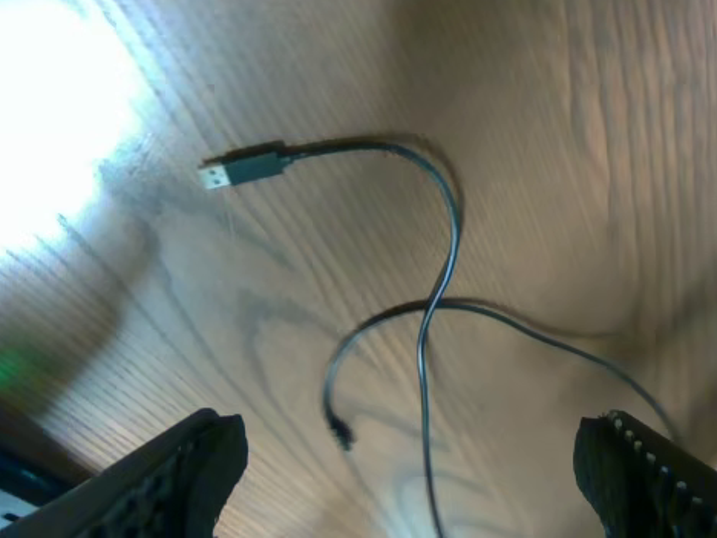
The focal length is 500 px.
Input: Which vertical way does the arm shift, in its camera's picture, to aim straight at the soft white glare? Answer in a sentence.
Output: Seen from the hand camera, aiming at the soft white glare calls for a shift up.
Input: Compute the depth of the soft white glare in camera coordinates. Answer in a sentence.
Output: Looking through the camera, the soft white glare is about 215 mm away.
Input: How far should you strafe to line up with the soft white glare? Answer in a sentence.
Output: The left/right displacement of the soft white glare relative to the tool tip is 168 mm left.
